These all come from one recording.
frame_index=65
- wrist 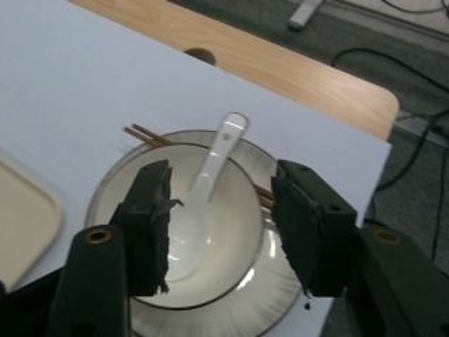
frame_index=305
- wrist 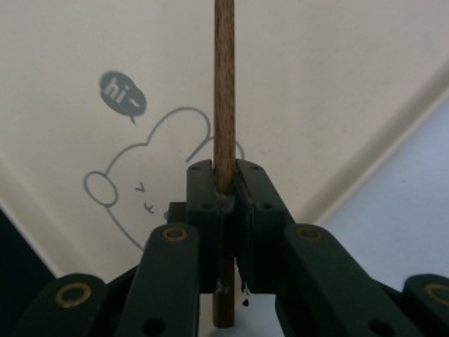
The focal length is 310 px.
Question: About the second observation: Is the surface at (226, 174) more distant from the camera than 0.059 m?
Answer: Yes.

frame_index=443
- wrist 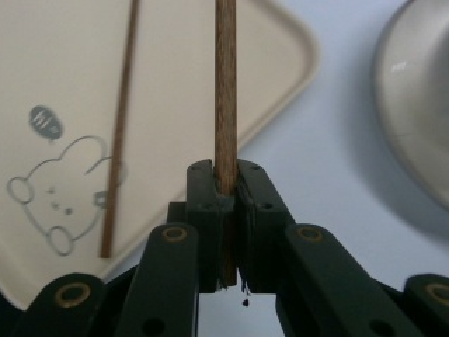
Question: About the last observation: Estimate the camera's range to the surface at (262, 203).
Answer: Around 0.08 m.

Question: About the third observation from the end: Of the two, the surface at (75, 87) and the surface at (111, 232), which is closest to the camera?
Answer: That would be the surface at (111, 232).

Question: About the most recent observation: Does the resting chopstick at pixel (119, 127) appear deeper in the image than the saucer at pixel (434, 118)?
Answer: Yes.

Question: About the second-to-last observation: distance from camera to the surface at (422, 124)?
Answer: The camera is 0.15 m from the surface at (422, 124).

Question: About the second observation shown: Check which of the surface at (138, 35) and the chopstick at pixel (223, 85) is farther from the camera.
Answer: Probably the surface at (138, 35).

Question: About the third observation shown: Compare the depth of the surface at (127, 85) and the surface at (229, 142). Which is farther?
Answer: The surface at (127, 85) is the farther one.

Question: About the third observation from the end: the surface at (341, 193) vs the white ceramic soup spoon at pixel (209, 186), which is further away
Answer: That would be the surface at (341, 193).

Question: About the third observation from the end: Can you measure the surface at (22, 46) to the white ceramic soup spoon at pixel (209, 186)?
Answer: They're about 0.33 m apart.

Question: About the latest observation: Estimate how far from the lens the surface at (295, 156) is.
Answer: Around 0.22 m.

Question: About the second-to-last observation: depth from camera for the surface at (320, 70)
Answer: That's 0.15 m.

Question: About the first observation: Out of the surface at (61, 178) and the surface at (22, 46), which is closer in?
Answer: The nearer one is the surface at (61, 178).

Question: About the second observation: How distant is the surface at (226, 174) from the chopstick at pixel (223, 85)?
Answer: 0.03 m or so.

